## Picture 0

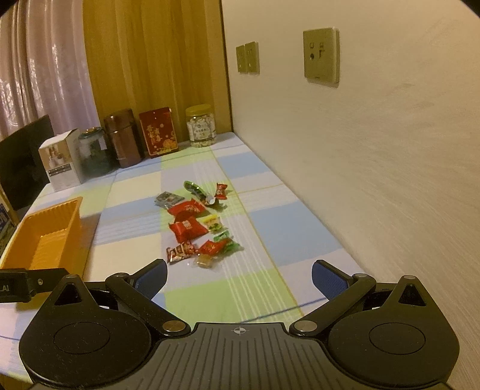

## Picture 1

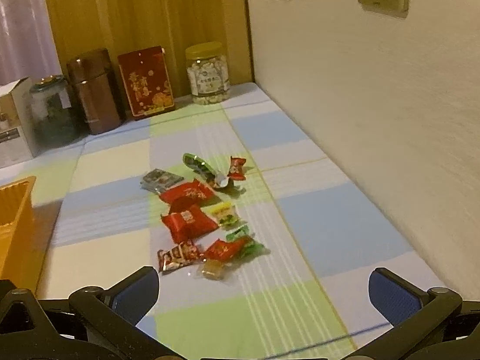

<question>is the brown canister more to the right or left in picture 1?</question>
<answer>left</answer>
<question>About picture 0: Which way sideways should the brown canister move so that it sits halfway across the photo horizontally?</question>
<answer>right</answer>
